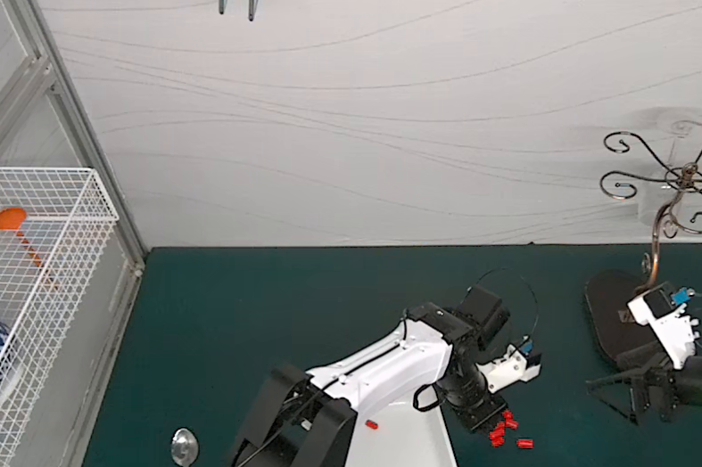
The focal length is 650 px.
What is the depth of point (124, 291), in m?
1.23
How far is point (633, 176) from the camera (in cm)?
90.0
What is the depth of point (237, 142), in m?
1.07
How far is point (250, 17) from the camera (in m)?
0.76
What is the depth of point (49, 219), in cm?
82.2
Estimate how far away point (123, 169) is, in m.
1.12
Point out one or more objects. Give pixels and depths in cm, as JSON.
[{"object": "copper wire jewelry stand", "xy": [687, 185], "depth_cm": 88.1}, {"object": "orange ball on stick", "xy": [9, 219], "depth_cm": 80.0}]
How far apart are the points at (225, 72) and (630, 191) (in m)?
0.62
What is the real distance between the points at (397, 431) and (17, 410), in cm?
50.9
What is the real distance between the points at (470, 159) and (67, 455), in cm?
81.5
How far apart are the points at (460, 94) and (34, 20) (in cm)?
60.9
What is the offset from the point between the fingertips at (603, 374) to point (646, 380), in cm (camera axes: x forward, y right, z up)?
-9.8, 2.0, 0.4
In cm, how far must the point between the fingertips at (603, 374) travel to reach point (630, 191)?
24.1
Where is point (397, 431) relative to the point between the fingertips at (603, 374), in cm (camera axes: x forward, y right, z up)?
16.5, -26.6, -10.3
